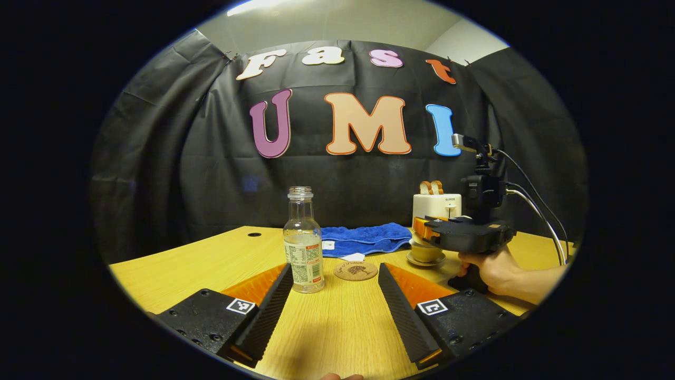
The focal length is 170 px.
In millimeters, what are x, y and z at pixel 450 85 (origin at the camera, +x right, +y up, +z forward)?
(632, 679, 583)

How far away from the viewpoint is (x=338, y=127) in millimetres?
655

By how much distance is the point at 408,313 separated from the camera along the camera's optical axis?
6.6 cm

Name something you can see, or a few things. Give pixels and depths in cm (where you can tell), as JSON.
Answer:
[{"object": "wooden table", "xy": [327, 338]}, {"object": "rumpled blue towel", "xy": [364, 238], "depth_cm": 47.9}, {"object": "water bottle", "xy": [304, 243]}, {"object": "glazed cream teacup", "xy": [425, 253], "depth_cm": 30.1}]

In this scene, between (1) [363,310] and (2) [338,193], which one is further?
(2) [338,193]

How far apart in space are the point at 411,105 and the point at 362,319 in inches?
34.60

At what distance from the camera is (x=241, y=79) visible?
663mm

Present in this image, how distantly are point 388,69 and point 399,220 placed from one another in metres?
0.880

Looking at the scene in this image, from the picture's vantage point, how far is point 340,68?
64.1 centimetres

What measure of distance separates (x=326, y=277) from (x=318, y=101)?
0.751 meters

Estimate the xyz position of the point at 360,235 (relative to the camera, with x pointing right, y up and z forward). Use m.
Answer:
(0.074, -0.147, 0.493)

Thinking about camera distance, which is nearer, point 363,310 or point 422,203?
point 363,310

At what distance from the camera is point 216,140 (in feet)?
2.189

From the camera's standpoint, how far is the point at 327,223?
0.704 m

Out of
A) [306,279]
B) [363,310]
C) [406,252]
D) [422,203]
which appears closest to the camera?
[363,310]

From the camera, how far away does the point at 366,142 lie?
65.3 cm

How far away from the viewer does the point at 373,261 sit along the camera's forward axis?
37.0 cm

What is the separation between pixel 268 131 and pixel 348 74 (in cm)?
51.0
